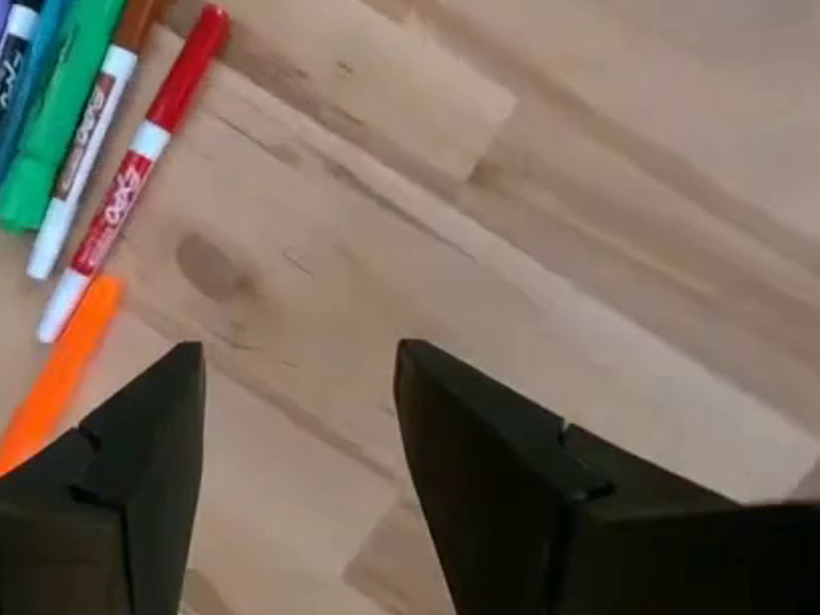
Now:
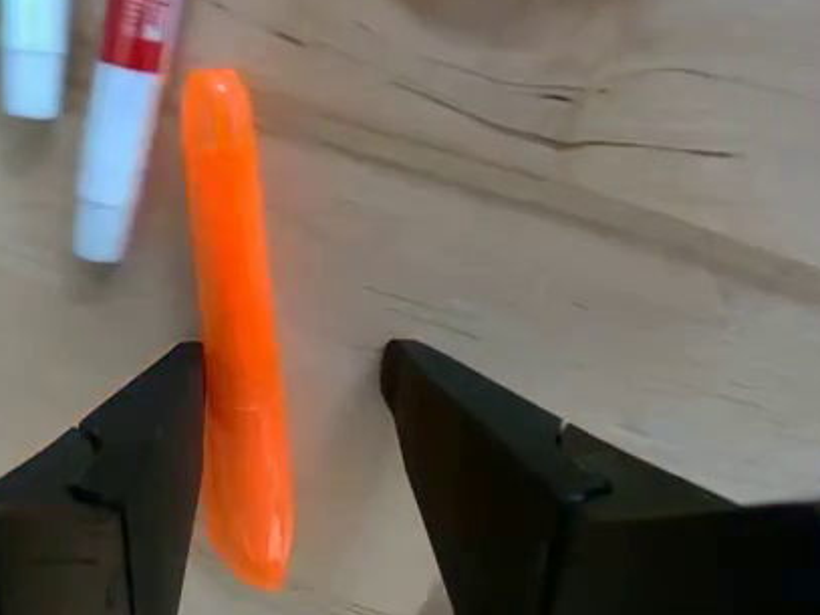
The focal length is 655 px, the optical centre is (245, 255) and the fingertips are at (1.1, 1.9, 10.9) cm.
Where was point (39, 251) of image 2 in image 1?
[19, 330]
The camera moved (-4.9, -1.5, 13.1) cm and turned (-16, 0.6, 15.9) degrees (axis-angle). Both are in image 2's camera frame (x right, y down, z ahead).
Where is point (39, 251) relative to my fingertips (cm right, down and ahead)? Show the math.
Same point in image 1: (19, 330)
Lens distortion: too large to triangulate
Depth by eye ~ 9.8 cm
Right of the camera = (x - centre x) * depth / focal length = (39 - 245) * 9.8 / 655 = -3.1 cm
Down from the camera = (y - centre y) * depth / focal length = (251 - 255) * 9.8 / 655 = -0.1 cm
From the fingertips = (right, down, depth) - fingertips = (-3.1, -0.1, 9.8) - (1.1, 1.9, 10.9) = (-4.2, -2.0, -1.1) cm
Between the fingers? no
